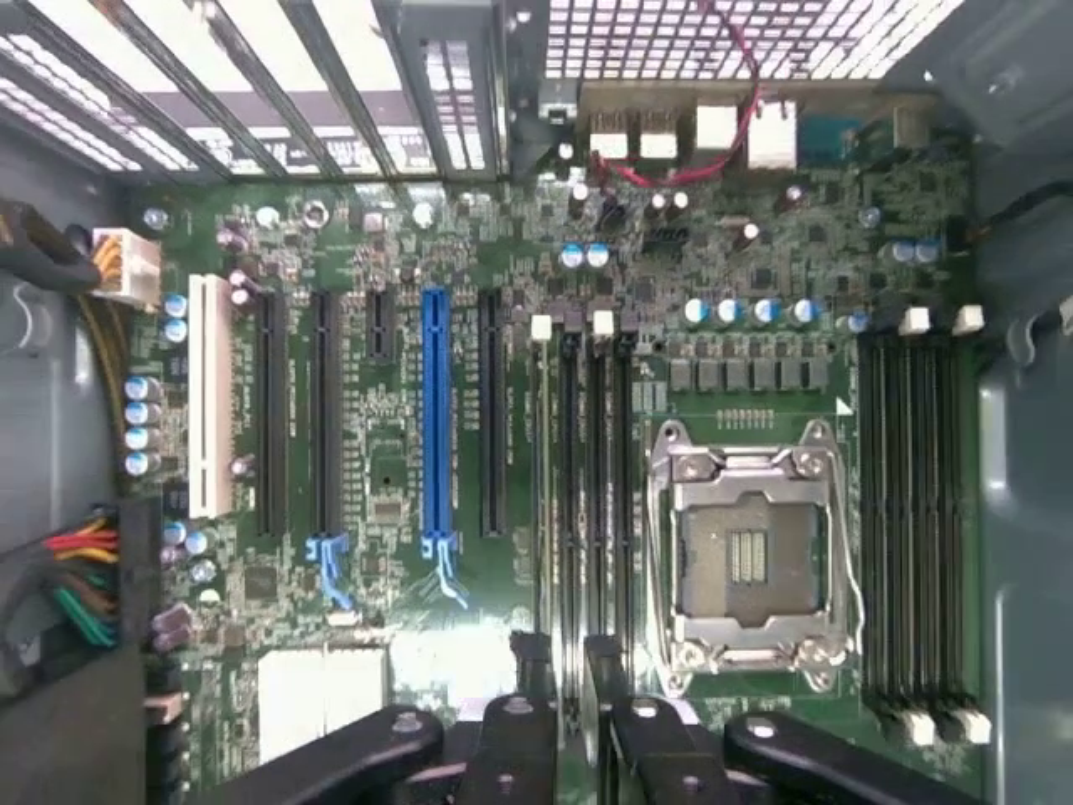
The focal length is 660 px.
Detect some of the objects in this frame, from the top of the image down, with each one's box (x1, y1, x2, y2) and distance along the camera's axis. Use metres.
green motherboard: [132, 148, 984, 795]; 0.244 m
metal CPU socket: [647, 419, 858, 694]; 0.246 m
multicolored wire bundle: [44, 515, 119, 647]; 0.211 m
red cable: [45, 530, 117, 552]; 0.219 m

